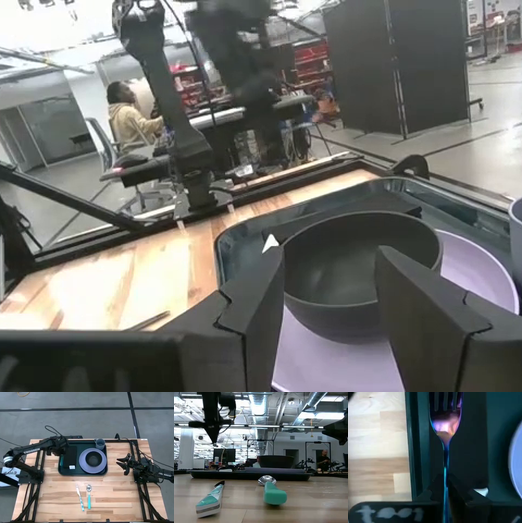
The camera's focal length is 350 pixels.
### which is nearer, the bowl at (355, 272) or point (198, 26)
the bowl at (355, 272)

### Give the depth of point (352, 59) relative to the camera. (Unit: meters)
4.03 m

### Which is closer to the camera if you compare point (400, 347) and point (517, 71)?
point (400, 347)

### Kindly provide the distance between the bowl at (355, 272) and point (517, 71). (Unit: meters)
5.67 m

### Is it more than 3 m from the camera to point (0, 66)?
yep

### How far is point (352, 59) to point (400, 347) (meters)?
4.40 m

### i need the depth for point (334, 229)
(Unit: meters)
0.37 m

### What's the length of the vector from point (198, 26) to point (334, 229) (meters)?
0.35 m

